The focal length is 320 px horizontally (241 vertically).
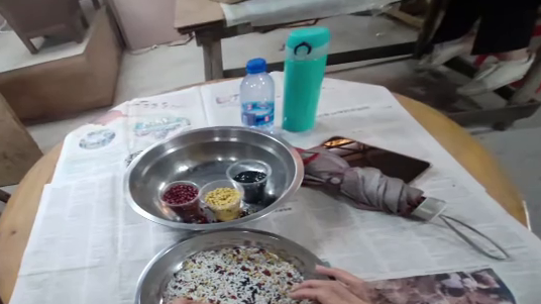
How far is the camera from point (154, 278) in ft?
1.249

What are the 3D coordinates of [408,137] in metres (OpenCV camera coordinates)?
(0.221, -0.022, 0.669)

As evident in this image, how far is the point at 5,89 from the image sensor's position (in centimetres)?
199.5

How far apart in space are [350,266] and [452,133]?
0.375m

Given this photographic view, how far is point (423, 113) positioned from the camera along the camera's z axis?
0.727 meters

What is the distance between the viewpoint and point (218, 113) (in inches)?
30.28

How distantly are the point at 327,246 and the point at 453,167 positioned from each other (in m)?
0.262

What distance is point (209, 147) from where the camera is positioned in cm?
56.8

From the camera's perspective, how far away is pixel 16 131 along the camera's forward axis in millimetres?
1245

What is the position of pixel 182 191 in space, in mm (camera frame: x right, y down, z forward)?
(-126, 73, 474)

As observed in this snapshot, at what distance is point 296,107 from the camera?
2.178 ft

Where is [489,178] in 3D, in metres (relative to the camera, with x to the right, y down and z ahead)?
(0.307, 0.062, 0.593)

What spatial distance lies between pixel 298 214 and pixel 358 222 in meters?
0.081

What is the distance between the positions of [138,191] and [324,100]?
0.472 m

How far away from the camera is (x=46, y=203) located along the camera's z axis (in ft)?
1.769

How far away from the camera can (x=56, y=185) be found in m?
0.583
